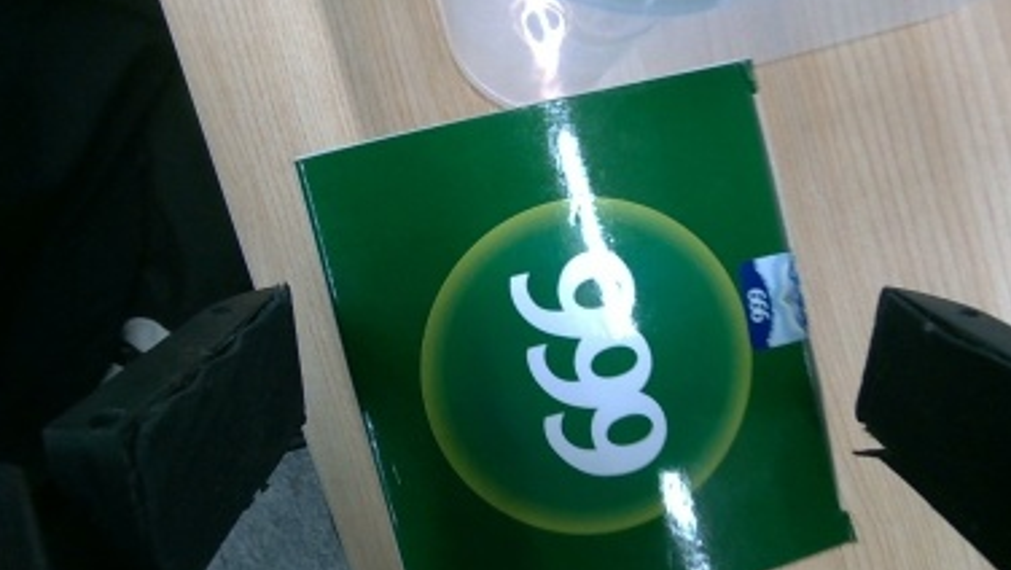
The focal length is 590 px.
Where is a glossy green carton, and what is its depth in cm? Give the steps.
Pixel: (560, 275)
Endpoints: (361, 404), (799, 307)
Span in pixels = sqrt((799 - 361)**2 + (404 - 307)**2) = 449 px
Actual span ~ 7.3 cm
Distance = focal length * actual span / span in pixels = 590 * 7.3 / 449 = 9.6 cm
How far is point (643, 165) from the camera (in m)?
0.095
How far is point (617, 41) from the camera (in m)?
0.175
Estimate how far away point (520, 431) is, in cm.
9.3
